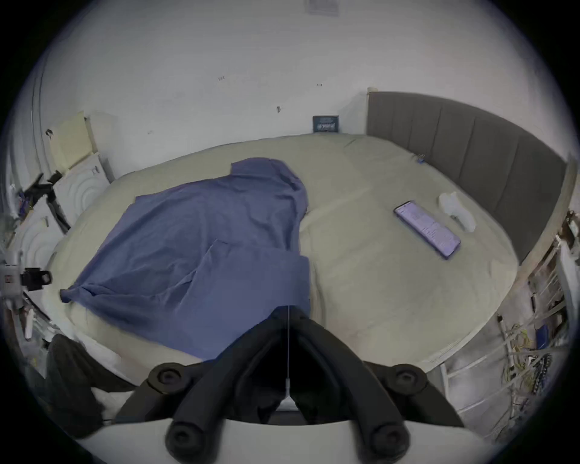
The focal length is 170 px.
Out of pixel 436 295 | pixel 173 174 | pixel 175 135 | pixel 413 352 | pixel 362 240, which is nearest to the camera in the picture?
pixel 413 352

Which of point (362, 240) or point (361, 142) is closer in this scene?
point (362, 240)

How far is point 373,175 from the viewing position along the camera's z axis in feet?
1.436

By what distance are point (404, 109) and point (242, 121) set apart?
945mm

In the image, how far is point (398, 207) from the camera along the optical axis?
13.04 inches

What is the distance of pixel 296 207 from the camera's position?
34.4 centimetres

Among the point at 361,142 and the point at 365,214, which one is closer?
the point at 365,214

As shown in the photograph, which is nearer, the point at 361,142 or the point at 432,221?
the point at 432,221

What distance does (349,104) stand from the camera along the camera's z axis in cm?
89.9

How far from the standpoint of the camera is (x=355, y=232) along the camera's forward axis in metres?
0.293

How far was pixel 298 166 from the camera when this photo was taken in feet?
1.708

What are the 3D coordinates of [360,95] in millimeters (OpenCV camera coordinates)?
(469, -911, 844)

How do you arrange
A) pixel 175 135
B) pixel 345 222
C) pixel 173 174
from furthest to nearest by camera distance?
pixel 175 135
pixel 173 174
pixel 345 222

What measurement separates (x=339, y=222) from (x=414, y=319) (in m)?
0.210

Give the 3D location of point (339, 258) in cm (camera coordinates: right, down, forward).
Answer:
(7.6, 4.0, 25.7)

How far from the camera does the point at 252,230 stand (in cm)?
29.8

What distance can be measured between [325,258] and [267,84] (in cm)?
112.0

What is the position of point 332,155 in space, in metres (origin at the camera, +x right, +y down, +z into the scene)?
(0.158, -0.290, 0.592)

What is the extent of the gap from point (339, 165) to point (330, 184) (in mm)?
138

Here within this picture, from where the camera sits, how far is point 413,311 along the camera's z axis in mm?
177

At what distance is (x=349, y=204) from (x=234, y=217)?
0.239 metres

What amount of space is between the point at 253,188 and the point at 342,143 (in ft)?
1.868

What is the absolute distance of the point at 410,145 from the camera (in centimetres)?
54.4
